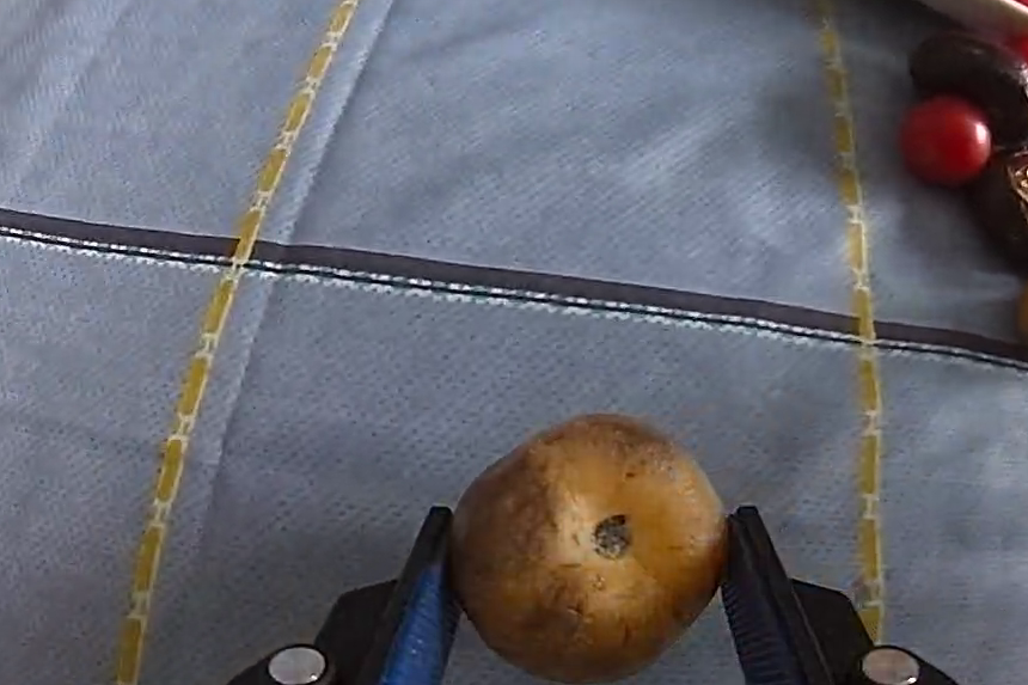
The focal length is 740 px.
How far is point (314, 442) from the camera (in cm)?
14.9
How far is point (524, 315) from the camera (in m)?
0.169
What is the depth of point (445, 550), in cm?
10.8
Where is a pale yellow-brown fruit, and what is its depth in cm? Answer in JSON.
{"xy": [591, 538], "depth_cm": 10.4}
